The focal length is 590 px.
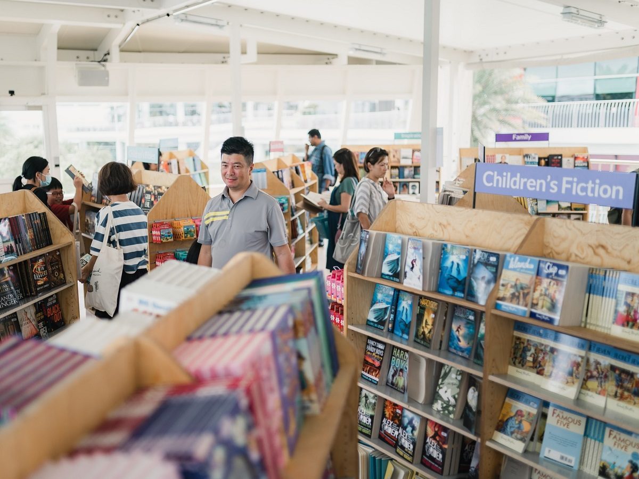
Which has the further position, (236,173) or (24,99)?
(24,99)

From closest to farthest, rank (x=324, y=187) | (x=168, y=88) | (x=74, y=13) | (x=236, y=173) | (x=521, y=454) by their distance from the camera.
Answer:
(x=521, y=454) → (x=236, y=173) → (x=74, y=13) → (x=324, y=187) → (x=168, y=88)

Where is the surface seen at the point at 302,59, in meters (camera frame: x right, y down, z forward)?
(-0.44, -4.56, 14.91)

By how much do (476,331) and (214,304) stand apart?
5.92ft

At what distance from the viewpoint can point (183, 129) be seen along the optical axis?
13992mm

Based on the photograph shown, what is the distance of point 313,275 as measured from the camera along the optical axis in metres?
1.76

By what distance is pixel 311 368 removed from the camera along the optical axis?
60.7 inches

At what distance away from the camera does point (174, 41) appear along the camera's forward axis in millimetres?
12820

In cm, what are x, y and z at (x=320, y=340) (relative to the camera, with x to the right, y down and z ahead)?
(0, 29, 170)

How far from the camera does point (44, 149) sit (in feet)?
36.3

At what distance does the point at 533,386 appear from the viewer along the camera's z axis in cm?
276

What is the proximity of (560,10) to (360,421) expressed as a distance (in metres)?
8.25

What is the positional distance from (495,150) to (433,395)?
25.0ft

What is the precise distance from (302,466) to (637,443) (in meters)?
1.79

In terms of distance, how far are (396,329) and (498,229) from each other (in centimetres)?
80

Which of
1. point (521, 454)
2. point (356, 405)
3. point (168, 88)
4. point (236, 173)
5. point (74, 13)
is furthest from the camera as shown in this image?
point (168, 88)

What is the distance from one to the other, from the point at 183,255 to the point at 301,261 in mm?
2431

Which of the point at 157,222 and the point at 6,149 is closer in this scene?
the point at 157,222

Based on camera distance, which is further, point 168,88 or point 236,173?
point 168,88

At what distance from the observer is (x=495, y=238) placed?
3.18 metres

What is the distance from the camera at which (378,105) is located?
16.1 meters

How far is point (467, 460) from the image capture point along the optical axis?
124 inches

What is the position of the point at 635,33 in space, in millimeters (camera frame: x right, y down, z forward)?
(6038, -3942, 11273)
